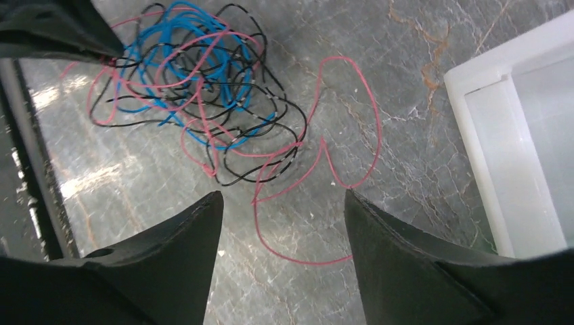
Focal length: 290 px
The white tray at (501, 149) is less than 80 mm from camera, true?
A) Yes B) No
B) No
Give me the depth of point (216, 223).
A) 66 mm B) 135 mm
B) 135 mm
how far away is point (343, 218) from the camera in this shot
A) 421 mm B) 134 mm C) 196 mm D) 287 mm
C) 196 mm
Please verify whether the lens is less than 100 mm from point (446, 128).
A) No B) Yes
A) No
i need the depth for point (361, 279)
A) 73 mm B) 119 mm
B) 119 mm
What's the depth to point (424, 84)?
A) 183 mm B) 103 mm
A) 183 mm
